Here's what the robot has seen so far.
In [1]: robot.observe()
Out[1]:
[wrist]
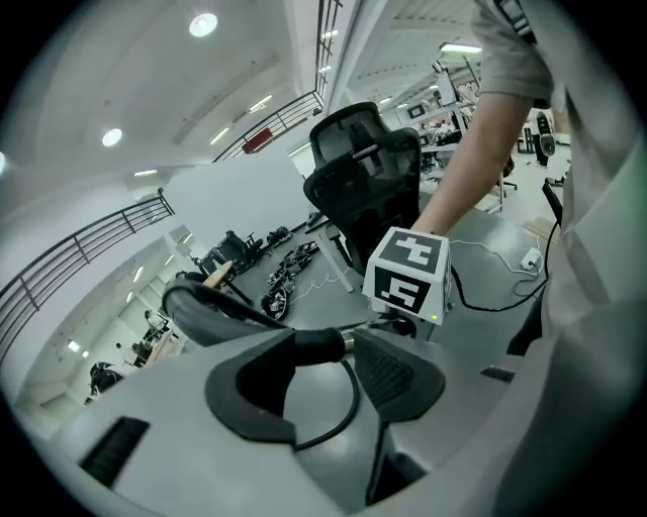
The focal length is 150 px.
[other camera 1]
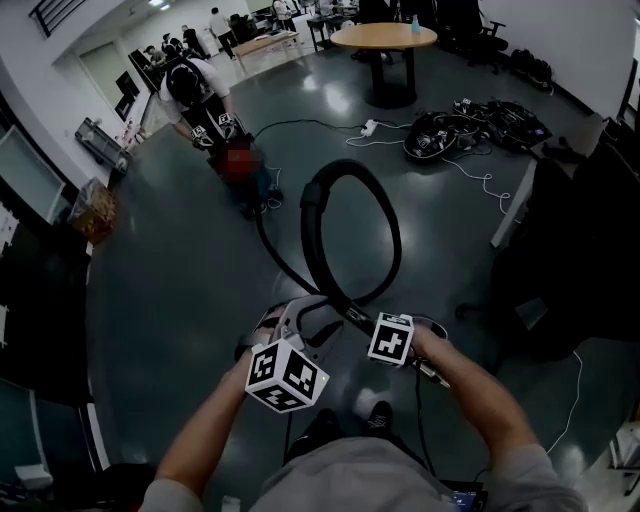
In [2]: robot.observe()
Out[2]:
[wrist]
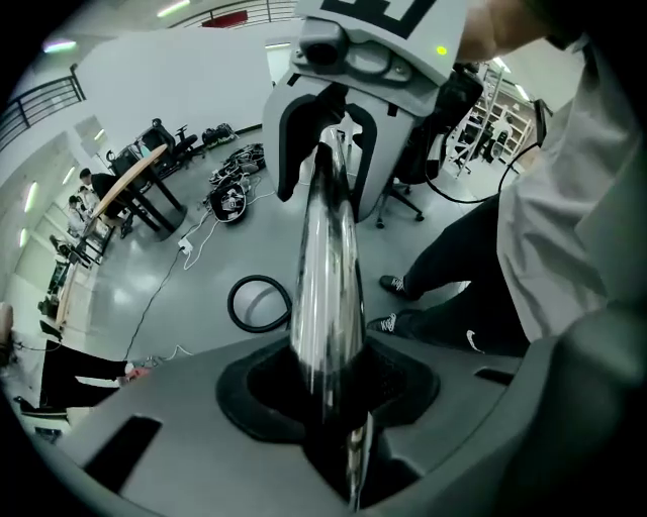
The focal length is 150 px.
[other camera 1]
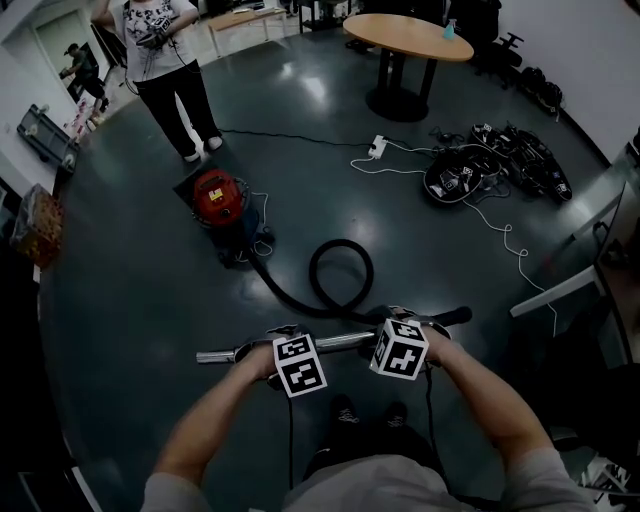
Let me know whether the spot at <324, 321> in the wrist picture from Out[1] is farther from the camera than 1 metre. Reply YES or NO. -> YES
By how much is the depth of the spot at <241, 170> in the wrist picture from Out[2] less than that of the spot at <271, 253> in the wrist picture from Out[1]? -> 2.38 metres
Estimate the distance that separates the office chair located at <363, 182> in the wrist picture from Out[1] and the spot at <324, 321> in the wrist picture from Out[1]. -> 1.23 metres
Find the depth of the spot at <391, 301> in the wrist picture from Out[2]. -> 0.87 metres
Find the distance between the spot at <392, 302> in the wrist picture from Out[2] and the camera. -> 0.87 metres
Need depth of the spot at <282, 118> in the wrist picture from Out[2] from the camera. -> 0.10 metres
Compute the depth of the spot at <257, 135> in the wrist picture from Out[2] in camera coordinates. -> 2.48 metres
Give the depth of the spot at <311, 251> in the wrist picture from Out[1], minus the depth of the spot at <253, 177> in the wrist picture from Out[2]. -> 0.98 metres
